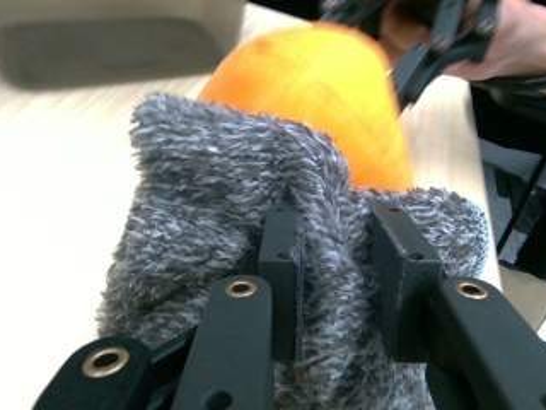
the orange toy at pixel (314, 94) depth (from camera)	13 centimetres
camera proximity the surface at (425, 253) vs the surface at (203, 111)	the surface at (425, 253)
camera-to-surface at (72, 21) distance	28 centimetres
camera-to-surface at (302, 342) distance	8 centimetres
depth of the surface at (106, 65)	31 centimetres
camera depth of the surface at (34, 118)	29 centimetres
